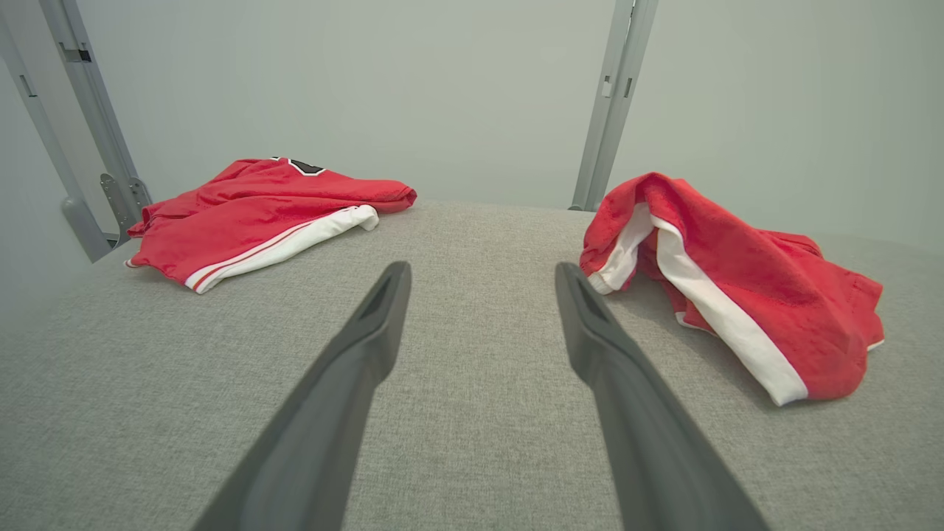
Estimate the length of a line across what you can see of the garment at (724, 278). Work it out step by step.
Real size: about 20.1 cm
Opposite edges: (602, 201), (866, 367)
Size in the image = sqrt((866 - 602)^2 + (367 - 201)^2) = 312 px
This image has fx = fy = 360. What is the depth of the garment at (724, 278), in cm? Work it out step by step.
Depth = focal length * real size / size in the image = 360 * 20.1 / 312 = 23.2 cm
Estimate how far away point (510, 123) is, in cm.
71.4
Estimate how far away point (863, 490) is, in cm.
18.3
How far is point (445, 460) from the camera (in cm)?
18.6
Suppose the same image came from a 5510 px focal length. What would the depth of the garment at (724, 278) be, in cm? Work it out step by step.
Depth = focal length * real size / size in the image = 5510 * 20.1 / 312 = 355.0 cm
